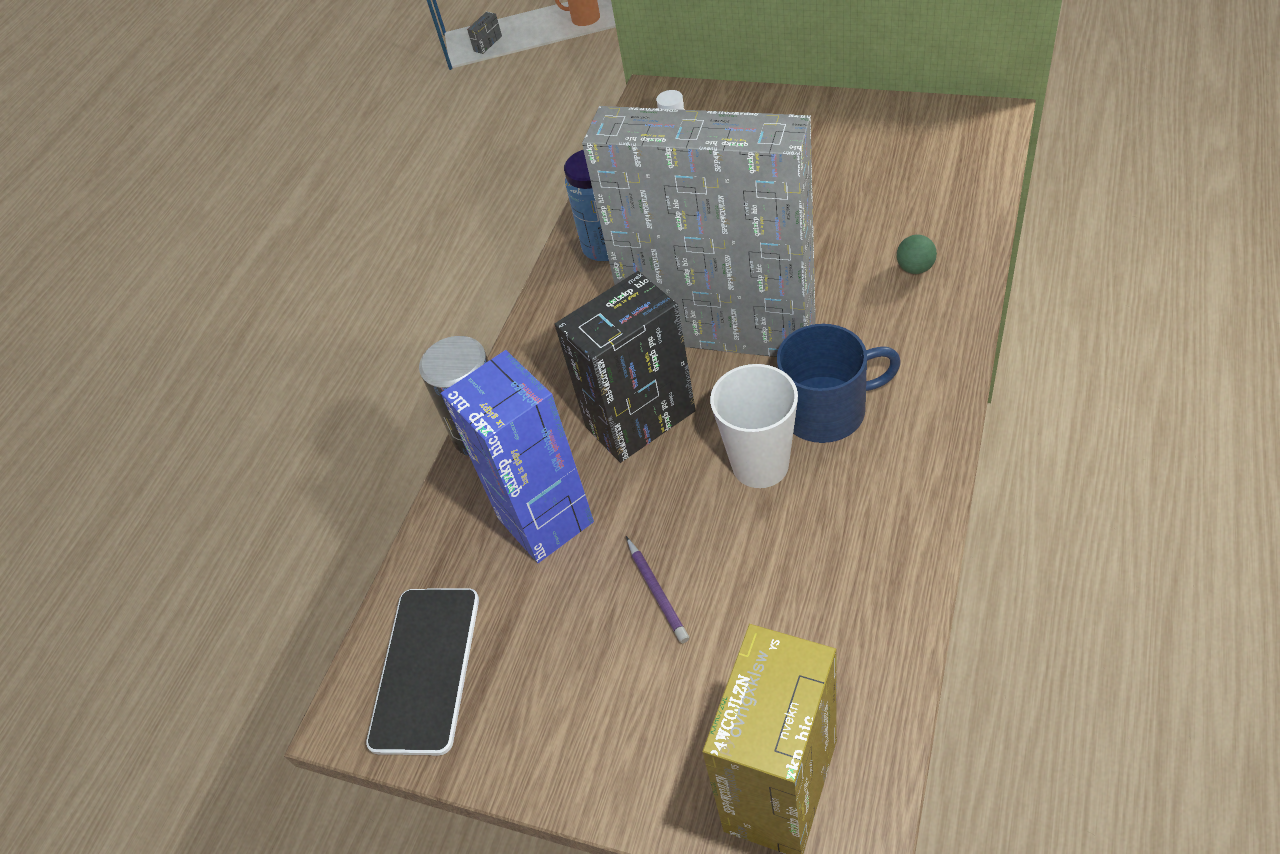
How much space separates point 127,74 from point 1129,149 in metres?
2.496

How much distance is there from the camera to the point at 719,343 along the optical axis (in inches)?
45.19

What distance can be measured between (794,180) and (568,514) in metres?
0.368

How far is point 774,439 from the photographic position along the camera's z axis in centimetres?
97.0

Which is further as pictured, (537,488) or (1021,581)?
(1021,581)

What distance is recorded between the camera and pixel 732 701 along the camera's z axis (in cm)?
73.3

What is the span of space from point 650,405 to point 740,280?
0.153 meters

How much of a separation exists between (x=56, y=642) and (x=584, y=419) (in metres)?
1.197

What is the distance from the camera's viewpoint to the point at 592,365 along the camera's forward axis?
969 millimetres

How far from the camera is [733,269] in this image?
1.054 meters

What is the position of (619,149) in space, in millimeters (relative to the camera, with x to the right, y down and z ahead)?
(-19, -251, 971)

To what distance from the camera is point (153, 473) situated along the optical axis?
198.4 centimetres

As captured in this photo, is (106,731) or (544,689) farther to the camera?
(106,731)

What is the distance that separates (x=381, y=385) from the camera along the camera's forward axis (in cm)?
203.7

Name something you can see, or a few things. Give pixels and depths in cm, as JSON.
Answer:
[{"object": "pen", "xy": [658, 593], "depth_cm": 97.7}]

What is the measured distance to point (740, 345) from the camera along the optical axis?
1141mm

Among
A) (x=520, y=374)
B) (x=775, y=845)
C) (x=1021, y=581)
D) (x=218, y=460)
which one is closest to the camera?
(x=775, y=845)

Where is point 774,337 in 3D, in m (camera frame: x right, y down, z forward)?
(0.140, -0.093, 1.117)
